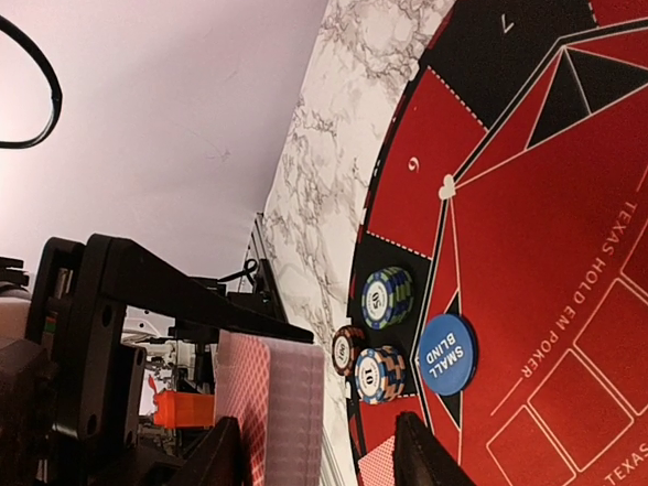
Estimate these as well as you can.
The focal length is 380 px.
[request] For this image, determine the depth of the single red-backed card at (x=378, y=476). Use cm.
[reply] 25.0 centimetres.
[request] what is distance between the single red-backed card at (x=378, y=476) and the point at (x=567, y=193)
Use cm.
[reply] 23.4 centimetres.
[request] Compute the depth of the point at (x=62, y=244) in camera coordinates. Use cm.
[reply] 11.1 centimetres.
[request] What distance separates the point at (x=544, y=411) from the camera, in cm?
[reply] 14.4 centimetres.
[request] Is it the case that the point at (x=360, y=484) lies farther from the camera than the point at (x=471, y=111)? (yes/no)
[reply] Yes.
